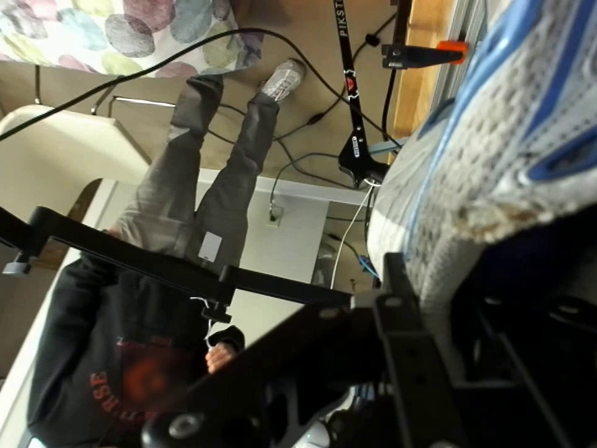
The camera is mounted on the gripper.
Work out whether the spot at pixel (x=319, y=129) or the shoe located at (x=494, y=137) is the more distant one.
The spot at pixel (x=319, y=129).
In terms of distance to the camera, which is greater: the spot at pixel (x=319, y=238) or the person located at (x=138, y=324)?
The spot at pixel (x=319, y=238).
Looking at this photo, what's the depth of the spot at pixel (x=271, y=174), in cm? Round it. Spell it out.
Two hundred fifty-eight centimetres.
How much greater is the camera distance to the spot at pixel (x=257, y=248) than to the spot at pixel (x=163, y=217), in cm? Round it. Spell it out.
One hundred fifteen centimetres.
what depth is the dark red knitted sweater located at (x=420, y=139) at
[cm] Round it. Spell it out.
Not in the image.
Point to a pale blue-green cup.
Not found.
